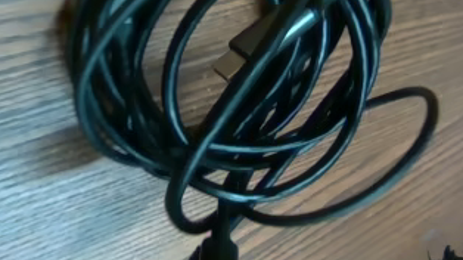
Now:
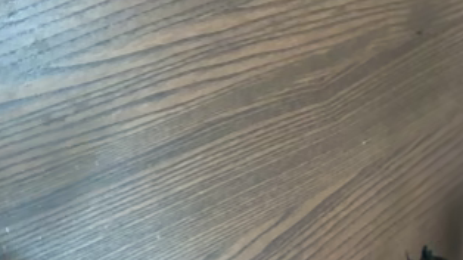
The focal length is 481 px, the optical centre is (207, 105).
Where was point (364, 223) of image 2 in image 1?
[445, 178]
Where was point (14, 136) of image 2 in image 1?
out of view
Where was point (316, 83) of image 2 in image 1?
out of view
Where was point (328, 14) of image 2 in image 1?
out of view
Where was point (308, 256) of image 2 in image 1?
[373, 214]
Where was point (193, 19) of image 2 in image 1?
out of view
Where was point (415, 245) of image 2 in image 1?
out of view
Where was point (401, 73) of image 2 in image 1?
out of view
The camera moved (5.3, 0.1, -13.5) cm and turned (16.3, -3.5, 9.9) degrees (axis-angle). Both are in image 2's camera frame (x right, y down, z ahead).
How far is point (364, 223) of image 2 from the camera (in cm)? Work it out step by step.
Match in image 1: (445, 178)
Lens distortion: small
Corrected for the turn = (445, 178) rotated by (-16.3, 3.5, -9.9) degrees = (526, 281)
Disparity in x = 526 - 364 = 162 px
Pixels from centre = 526 - 207 = 319 px
Depth = (focal length * move right - pixels from centre * move ahead) / disparity = (481 * 5.3 - 319 * (-13.5)) / 162 = (2549.3 - (-4306.5)) / 162 = 6855.8 / 162 = 42.3 cm
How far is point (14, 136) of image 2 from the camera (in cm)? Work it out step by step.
Match in image 1: out of view, so can't triangulate
Estimated depth ≈ 28.2 cm
